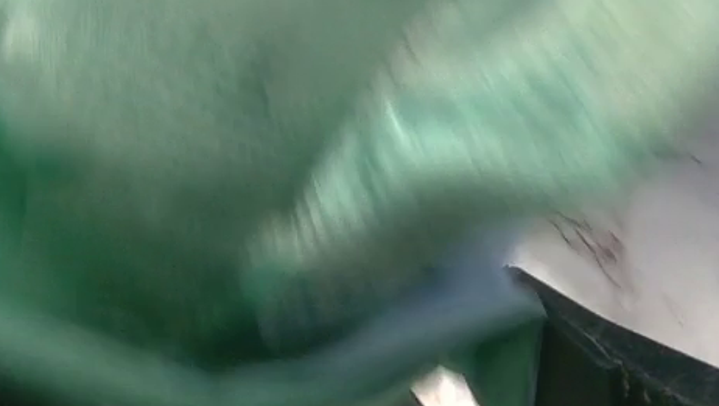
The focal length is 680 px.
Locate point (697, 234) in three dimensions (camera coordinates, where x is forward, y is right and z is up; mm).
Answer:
(196, 96, -9)

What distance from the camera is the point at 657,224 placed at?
20.4cm

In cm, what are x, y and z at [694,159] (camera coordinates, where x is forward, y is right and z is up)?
(19.2, 9.4, 1.2)

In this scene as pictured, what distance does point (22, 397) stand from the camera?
10.3 centimetres

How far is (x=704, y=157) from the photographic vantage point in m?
0.191

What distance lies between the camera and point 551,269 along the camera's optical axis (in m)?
0.232

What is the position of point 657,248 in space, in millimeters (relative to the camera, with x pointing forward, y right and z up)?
(206, 89, -13)

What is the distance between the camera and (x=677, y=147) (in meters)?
0.195

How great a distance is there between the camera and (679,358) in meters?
0.095

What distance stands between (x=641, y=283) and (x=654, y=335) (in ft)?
0.056

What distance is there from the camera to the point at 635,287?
0.213m

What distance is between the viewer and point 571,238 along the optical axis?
0.224 metres

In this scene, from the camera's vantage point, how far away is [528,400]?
4.99 inches
